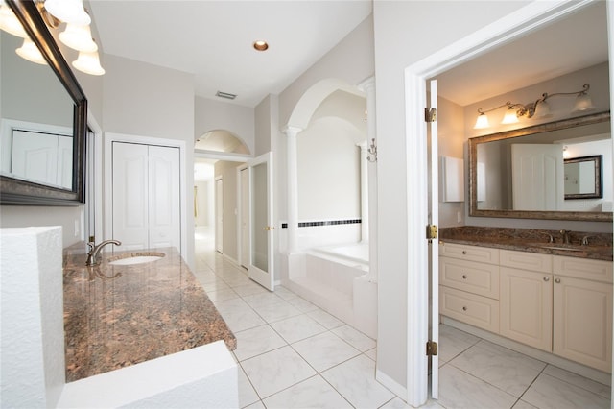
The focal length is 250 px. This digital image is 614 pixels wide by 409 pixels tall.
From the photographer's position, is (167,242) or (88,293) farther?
(167,242)

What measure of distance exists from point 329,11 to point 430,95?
4.13 feet

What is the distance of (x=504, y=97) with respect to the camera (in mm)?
2867

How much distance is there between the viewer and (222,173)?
20.7ft

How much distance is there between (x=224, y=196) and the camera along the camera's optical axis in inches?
242

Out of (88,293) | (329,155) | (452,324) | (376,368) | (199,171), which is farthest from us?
(199,171)

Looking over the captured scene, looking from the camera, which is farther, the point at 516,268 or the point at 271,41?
the point at 271,41

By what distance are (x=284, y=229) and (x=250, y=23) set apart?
257 cm

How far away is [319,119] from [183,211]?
2413 mm

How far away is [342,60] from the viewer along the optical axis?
101 inches

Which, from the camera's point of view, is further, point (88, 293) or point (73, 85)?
point (73, 85)

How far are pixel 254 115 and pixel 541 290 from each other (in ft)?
13.7

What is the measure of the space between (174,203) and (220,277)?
1.88 m

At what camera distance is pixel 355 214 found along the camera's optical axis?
492 centimetres

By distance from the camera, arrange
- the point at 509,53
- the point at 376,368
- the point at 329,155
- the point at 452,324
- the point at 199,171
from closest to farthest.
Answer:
the point at 376,368 → the point at 509,53 → the point at 452,324 → the point at 329,155 → the point at 199,171

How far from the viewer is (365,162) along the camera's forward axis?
501 cm

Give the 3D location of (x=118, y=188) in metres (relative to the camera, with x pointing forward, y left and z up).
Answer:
(2.76, 2.09, 0.18)

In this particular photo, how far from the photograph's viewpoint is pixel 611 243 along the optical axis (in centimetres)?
208

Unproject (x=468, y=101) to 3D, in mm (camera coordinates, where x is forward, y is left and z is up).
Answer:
(3098, -2013, 1284)

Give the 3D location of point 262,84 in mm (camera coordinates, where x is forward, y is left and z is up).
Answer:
(3482, 624, 1672)

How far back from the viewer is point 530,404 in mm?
1582

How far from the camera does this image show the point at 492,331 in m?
2.26

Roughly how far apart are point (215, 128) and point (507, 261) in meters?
4.00
